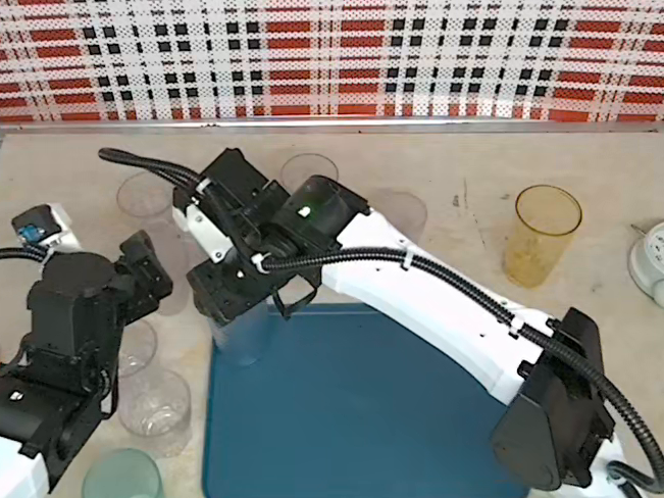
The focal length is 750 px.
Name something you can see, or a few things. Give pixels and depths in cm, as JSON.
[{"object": "yellow plastic cup", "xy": [544, 223], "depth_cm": 93.3}, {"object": "teal plastic tray", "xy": [307, 408], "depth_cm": 91.1}]
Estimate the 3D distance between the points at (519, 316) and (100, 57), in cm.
84.8
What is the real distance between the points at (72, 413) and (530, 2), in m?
0.868
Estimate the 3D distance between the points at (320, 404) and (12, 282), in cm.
46.3
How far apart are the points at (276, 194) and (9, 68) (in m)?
0.707
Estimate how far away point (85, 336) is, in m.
0.599
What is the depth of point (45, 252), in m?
0.657
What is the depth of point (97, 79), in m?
1.219
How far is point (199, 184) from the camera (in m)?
0.655
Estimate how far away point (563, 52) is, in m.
1.187
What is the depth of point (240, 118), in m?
1.284
